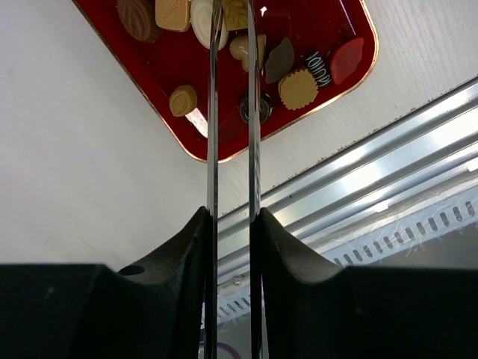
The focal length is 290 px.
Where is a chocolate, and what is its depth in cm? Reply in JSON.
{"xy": [137, 13], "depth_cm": 20.7}
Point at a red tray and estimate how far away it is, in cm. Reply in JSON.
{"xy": [321, 25], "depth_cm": 21.1}
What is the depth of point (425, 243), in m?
0.291
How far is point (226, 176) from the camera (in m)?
0.281
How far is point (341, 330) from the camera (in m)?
0.041
